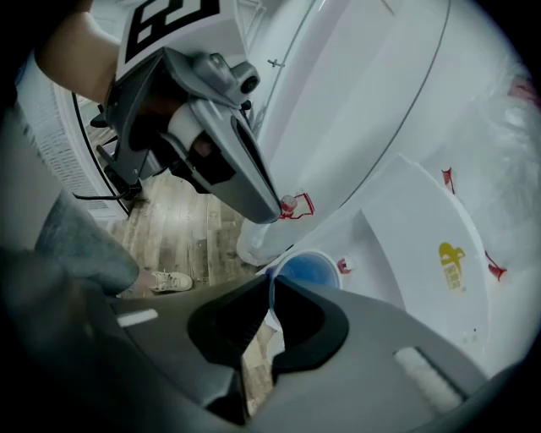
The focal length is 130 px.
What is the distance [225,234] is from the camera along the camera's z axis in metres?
0.851

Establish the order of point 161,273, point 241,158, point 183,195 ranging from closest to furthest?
point 241,158
point 161,273
point 183,195

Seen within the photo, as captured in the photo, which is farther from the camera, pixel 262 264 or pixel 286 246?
pixel 262 264

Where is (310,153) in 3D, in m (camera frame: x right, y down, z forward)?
(0.201, -0.309, 0.593)

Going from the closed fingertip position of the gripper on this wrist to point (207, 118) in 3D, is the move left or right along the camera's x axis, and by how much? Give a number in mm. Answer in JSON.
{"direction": "left", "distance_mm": 26}

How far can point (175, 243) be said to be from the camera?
0.697 meters

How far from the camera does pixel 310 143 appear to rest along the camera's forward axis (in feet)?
1.795

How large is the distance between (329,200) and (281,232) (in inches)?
10.70

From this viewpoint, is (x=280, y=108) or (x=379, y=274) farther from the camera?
(x=280, y=108)

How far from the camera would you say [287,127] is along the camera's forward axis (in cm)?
47.5

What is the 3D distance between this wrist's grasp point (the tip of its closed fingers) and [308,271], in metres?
0.059

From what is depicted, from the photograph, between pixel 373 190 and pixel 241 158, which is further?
pixel 373 190

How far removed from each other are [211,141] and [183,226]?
921mm

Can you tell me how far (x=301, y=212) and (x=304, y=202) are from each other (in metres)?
0.048

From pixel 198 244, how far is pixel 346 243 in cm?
82.2

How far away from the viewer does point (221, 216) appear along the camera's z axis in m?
0.918

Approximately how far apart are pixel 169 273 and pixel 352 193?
93.7 cm

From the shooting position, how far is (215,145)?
0.061m

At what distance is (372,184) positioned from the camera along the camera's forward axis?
153 millimetres

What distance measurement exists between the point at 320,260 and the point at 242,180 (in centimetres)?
11.2

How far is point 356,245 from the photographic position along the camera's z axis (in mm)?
206

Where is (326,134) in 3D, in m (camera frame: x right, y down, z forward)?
(0.261, -0.376, 0.510)

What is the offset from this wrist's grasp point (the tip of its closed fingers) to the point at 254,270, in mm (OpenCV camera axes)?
(-95, 302, 663)

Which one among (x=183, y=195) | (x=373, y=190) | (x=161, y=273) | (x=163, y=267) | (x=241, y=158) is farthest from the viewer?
(x=183, y=195)

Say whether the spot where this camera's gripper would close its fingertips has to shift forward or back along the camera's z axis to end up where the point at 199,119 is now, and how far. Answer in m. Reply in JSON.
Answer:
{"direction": "back", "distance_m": 0.055}

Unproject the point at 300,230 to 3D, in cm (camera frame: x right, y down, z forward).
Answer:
(12.5, 6.7, 52.7)

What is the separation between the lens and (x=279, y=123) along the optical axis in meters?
0.457
